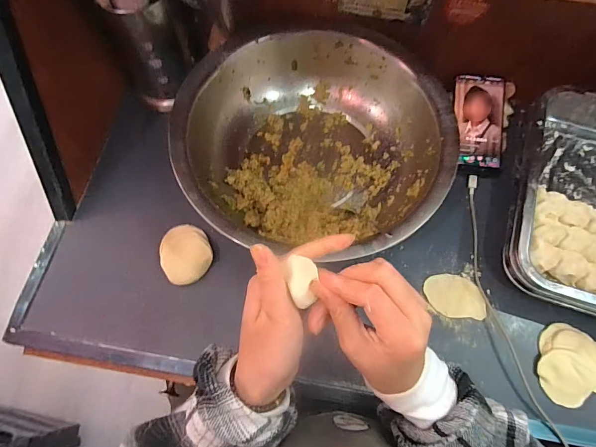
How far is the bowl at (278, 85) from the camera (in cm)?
49.0
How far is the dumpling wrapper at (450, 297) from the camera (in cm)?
46.7
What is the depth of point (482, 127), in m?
0.53
